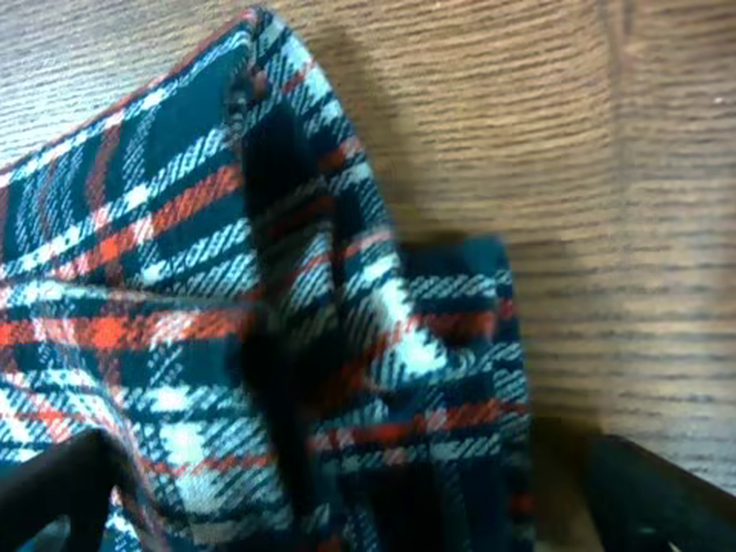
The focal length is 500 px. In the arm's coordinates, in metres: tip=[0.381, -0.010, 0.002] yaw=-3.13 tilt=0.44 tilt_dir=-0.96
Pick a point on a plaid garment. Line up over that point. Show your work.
Plaid garment: at (183, 235)
Going straight down, the gripper lands at: (358, 457)
Offset right in the image ≈ -0.028 m
Offset up in the image ≈ 0.042 m
Image right, in the arm's axes = (cos(yaw), sin(yaw)) = (cos(-3.13), sin(-3.13)) = (-1.000, -0.012)
Image up, in the arm's axes = (-sin(yaw), cos(yaw)) = (0.012, -1.000)
Move = offset right × image right + offset up × image up = -0.028 × (-1.000, -0.012) + 0.042 × (0.012, -1.000) = (0.029, -0.042) m
Goal = tip + move = (0.381, -0.010) + (0.029, -0.042) = (0.410, -0.052) m
Distance to move = √(0.029² + (-0.042)²) = 0.051 m
Lined up to begin with (within 0.02 m)? 0.051 ≥ 0.02, so no
